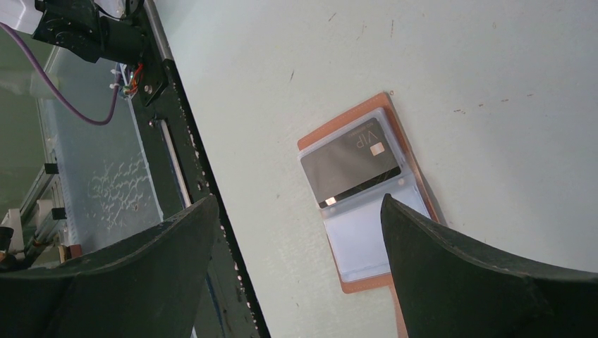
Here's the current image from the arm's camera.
Measured at the fingertips, my distance to the greyish credit card at column 352, row 165 is 135 millimetres.
